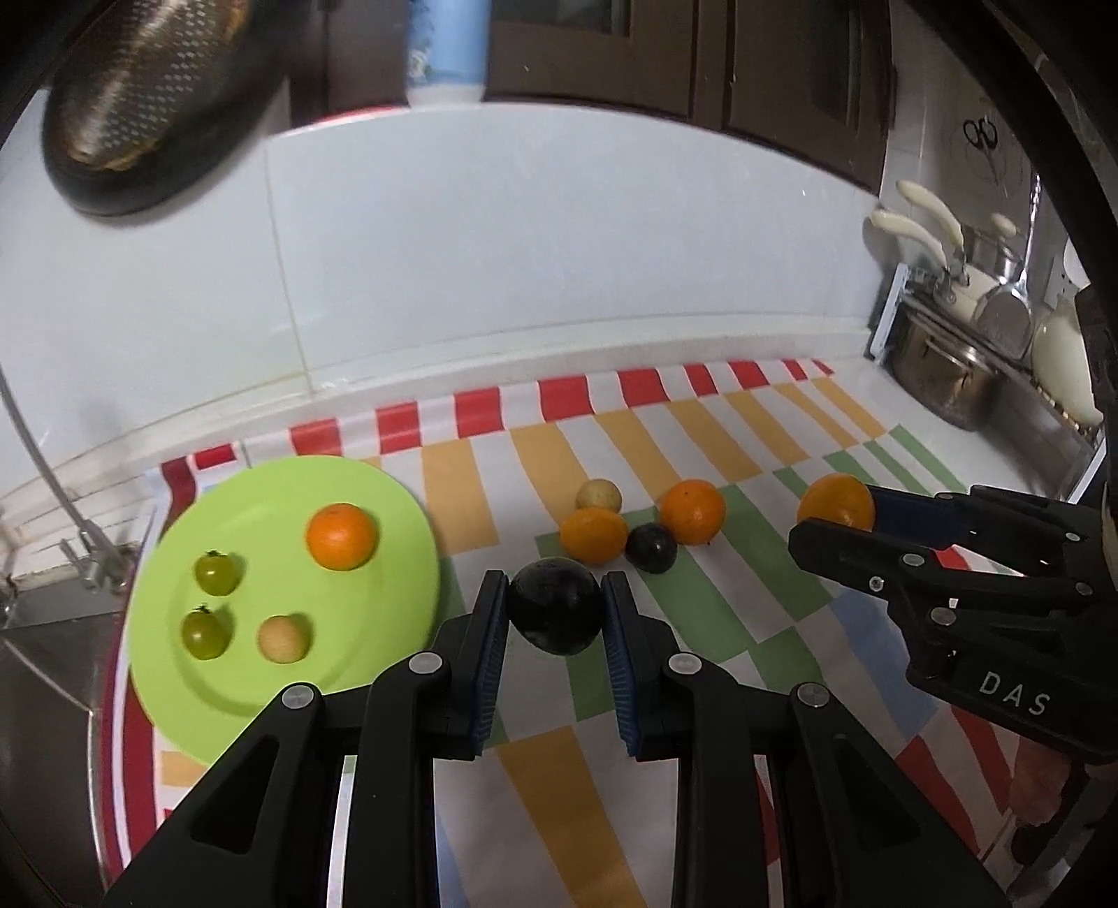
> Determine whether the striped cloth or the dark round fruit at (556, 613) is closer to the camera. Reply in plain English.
The dark round fruit is closer.
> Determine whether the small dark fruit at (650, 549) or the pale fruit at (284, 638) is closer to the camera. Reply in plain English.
The pale fruit is closer.
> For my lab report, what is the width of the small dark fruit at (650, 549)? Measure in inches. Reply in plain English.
1.1 inches or so.
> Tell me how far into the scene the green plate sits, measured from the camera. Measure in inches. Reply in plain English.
It's about 6.6 inches away.
